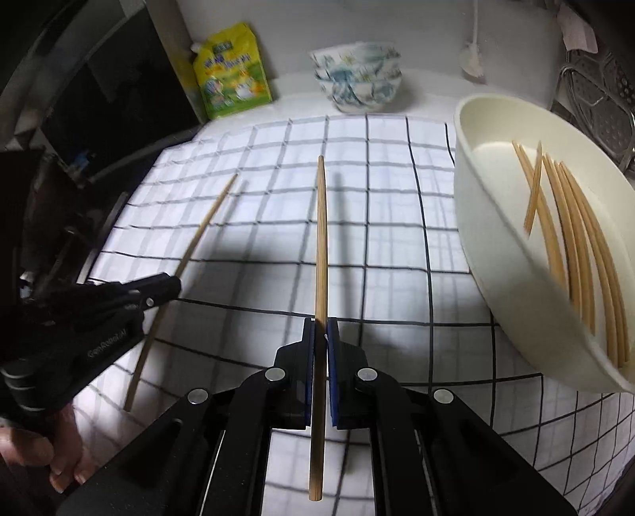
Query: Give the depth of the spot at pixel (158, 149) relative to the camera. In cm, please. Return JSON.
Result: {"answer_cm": 36.8}
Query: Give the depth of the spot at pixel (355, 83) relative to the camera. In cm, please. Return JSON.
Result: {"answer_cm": 22.3}
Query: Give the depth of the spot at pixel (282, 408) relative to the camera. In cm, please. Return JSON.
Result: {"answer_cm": 6.6}
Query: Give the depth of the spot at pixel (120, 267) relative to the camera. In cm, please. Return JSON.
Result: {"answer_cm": 21.1}
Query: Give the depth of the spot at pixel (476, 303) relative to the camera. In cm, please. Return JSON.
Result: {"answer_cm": 14.4}
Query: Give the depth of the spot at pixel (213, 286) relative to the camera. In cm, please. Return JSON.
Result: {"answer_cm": 18.3}
